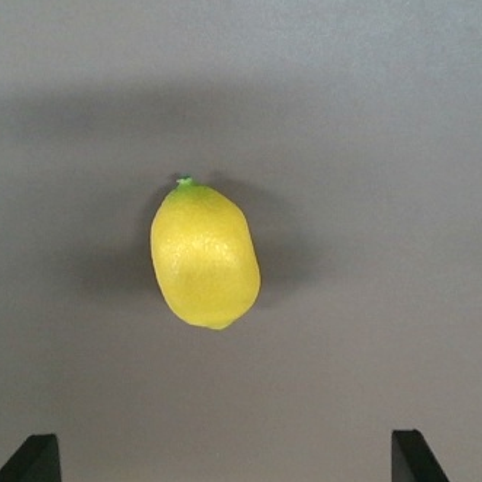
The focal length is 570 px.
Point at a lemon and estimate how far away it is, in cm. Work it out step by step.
Pixel: (207, 271)
Opposite edges: (183, 178), (221, 327)
Span in pixels = √((221 − 183)² + (327 − 178)²) = 154 px
Actual span ≈ 9.2 cm
Distance = focal length × actual span ÷ span in pixels = 570 × 9.2 ÷ 154 = 34.1 cm
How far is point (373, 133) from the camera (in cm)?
34.5
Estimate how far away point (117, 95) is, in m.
0.338
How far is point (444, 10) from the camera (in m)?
0.323
